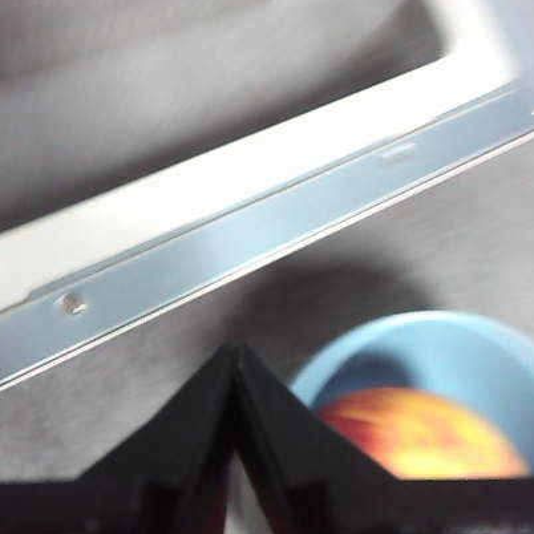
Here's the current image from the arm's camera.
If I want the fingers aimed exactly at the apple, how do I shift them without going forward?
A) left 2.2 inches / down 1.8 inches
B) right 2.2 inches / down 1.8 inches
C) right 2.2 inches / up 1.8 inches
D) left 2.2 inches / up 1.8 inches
B)
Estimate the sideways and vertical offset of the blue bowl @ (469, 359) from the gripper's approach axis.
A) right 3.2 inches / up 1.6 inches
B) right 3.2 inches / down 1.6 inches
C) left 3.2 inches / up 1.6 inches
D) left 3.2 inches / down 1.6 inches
B)
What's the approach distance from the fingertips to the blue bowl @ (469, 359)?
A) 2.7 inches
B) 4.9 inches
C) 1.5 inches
A)
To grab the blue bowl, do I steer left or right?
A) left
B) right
B)
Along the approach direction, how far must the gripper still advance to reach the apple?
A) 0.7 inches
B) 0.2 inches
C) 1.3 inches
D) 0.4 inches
C)
